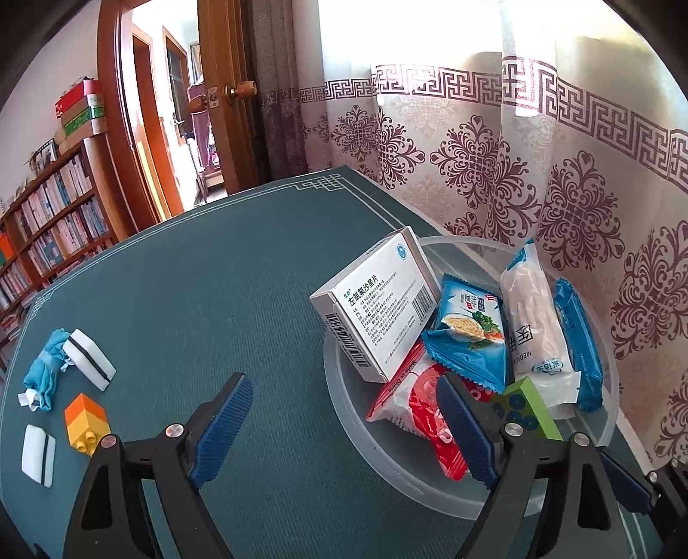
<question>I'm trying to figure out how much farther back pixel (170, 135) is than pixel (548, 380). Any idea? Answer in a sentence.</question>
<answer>The range offset of pixel (170, 135) beyond pixel (548, 380) is 166.1 centimetres.</answer>
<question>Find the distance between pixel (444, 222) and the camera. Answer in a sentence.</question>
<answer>From the viewpoint of this photo, pixel (444, 222) is 40.0 centimetres away.</answer>
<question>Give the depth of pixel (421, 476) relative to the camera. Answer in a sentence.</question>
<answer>From the viewpoint of this photo, pixel (421, 476) is 10.0 centimetres away.</answer>
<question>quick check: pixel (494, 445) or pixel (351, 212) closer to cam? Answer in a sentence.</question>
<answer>Of pixel (494, 445) and pixel (351, 212), the camera is closer to pixel (494, 445).</answer>
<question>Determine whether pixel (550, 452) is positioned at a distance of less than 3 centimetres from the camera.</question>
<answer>no</answer>
